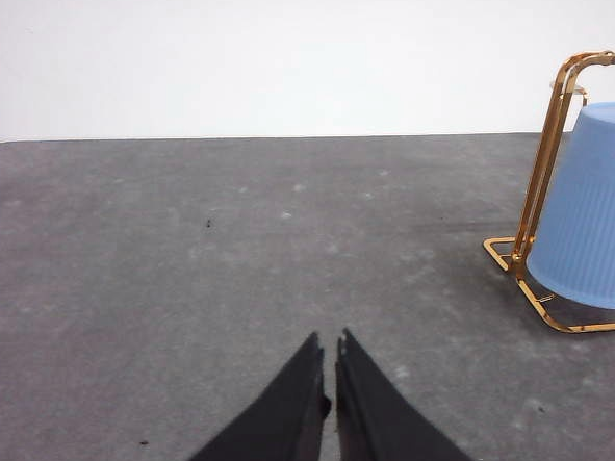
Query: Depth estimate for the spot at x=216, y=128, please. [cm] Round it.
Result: about 72 centimeters
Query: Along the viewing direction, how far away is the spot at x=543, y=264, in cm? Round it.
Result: about 31 centimeters
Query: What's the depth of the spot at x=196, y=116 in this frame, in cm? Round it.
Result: about 71 centimeters
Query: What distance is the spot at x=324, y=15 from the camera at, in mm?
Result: about 649 millimeters
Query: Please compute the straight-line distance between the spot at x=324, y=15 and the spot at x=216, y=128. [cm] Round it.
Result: about 22 centimeters
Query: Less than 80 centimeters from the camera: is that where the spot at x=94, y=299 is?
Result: yep
